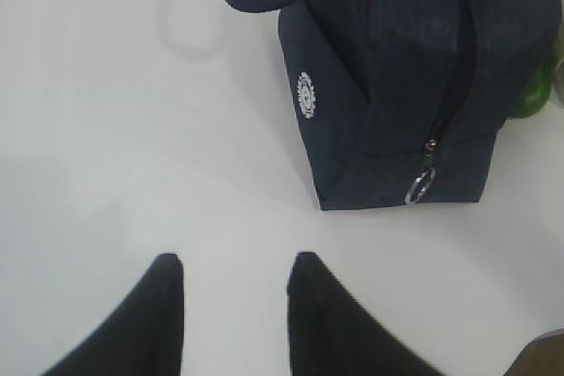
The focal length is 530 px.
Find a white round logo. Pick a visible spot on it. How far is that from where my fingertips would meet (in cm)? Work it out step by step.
Where the fingertips would meet: pixel (236, 290), depth ≈ 12.0 cm
White round logo: pixel (306, 91), depth ≈ 38.8 cm
Ahead = object depth - fingertip depth = 38.8 - 12.0 = 26.8 cm
Right of the fingertips ≈ 5.6 cm
Down from the fingertips ≈ -7.4 cm
Total distance = √(ahead² + right² + down²) = √(26.8² + 5.6² + (-7.4)²) = 28.4 cm
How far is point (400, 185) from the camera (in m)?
0.358
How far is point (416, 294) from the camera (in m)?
0.370
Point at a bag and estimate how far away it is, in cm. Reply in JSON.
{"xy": [419, 17], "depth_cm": 27.8}
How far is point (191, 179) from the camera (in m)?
0.437
